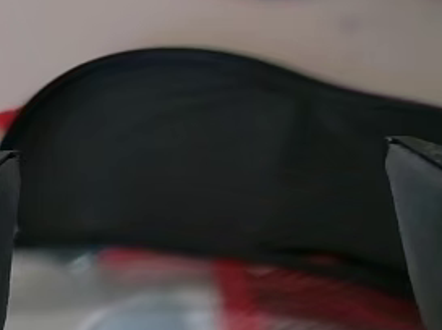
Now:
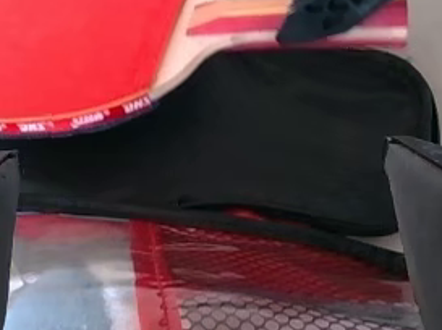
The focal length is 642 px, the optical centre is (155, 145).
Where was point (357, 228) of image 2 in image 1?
hidden
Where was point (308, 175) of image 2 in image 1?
[384, 223]
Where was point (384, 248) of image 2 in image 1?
out of view
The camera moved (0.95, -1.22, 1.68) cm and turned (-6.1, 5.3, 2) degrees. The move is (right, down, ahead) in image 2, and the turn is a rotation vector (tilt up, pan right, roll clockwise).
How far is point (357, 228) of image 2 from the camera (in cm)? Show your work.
Same point in image 1: hidden, so can't triangulate
Estimated depth ≈ 25.8 cm
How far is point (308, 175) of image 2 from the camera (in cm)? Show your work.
Same point in image 1: (384, 223)
Lens distortion: small
With the camera's turn undone = (384, 223) rotated by (6.1, -5.3, -2) degrees = (319, 146)
Parallax in y = 146 − 175 = -29 px
Pixels from centre = 146 − 145 = 1 px
Depth = (focal length × move down − pixels from centre × move ahead) ÷ parallax = (642 × (-1.22) − 1 × 1.68) ÷ (-29) = (-783.24 − 1.68) ÷ (-29) = -784.92 ÷ (-29) = 27.1 cm
